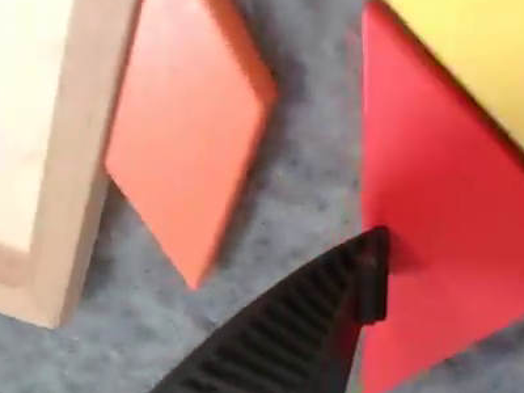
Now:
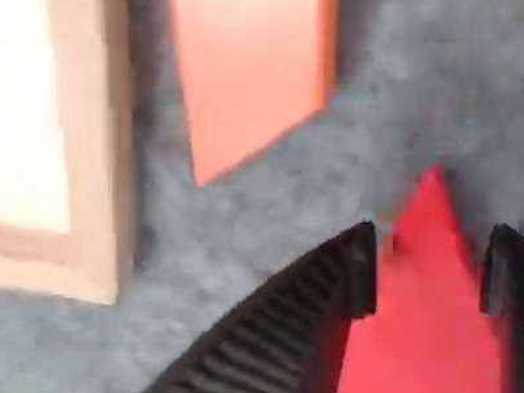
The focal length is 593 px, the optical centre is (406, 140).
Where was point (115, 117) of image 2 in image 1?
[100, 168]
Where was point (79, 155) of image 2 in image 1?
[55, 195]
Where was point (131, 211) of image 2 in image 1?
[93, 249]
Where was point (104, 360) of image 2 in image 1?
[30, 371]
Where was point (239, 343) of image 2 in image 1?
on the gripper
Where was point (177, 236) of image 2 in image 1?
[132, 277]
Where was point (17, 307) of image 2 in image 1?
out of view
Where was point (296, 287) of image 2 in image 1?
on the gripper
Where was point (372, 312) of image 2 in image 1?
on the gripper
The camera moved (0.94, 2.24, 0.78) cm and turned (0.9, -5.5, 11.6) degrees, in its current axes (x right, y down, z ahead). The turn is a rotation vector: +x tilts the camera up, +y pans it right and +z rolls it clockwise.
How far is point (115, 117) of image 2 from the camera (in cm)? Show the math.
In image 1: (100, 168)
Lens distortion: small
Without the rotation = (100, 168) rotated by (-0.9, 5.5, -11.6) degrees = (180, 229)
Shift in y = 229 - 117 = 112 px
Pixels from centre = 229 - 140 = 89 px
Depth = (focal length · move down - pixels from centre · move ahead) / shift = (593 · 2.24 - 89 · 0.78) / 112 = (1328.32 - 69.42) / 112 = 1258.9 / 112 = 11.2 cm
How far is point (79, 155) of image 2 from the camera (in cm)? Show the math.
In image 1: (55, 195)
Lens distortion: small
Without the rotation = (55, 195) rotated by (-0.9, 5.5, -11.6) degrees = (145, 262)
Shift in y = 262 - 155 = 107 px
Pixels from centre = 262 - 140 = 122 px
Depth = (focal length · move down - pixels from centre · move ahead) / shift = (593 · 2.24 - 122 · 0.78) / 107 = (1328.32 - 95.16) / 107 = 1233.16 / 107 = 11.5 cm
